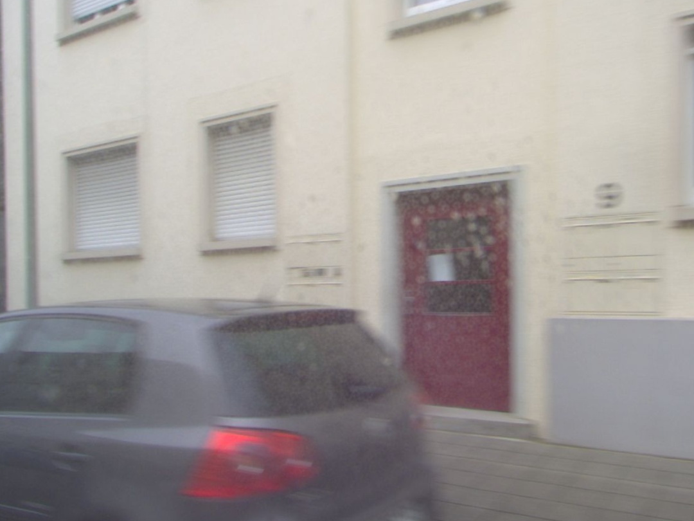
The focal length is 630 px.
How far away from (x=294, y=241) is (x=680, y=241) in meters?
3.88

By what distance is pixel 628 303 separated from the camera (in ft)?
16.7

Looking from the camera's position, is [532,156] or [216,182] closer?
[532,156]

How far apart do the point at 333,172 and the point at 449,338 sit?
2.10m

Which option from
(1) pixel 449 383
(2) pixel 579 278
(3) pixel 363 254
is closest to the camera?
(2) pixel 579 278

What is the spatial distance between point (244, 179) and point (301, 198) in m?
1.06

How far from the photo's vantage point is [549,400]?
17.9 ft

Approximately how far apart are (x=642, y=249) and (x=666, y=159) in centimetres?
70

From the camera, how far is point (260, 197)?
7.59m

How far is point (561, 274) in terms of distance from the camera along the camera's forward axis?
5.45 meters

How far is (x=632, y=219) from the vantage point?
16.8ft

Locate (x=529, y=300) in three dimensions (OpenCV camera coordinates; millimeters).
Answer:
(1665, 354, 5713)

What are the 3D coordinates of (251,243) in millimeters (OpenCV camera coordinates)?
(-1096, -180, 7335)

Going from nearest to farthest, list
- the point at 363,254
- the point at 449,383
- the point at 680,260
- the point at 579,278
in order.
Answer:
the point at 680,260, the point at 579,278, the point at 449,383, the point at 363,254

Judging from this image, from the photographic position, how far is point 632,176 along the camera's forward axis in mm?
5152

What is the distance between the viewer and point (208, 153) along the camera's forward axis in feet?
26.0

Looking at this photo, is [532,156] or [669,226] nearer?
[669,226]

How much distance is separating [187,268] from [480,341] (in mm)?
3906

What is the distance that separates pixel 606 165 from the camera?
5260 millimetres

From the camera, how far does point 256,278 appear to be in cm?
740

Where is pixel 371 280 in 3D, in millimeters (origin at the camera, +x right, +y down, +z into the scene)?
(262, 211, 6671)

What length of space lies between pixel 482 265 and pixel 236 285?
12.9 ft

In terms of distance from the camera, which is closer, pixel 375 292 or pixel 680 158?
pixel 680 158
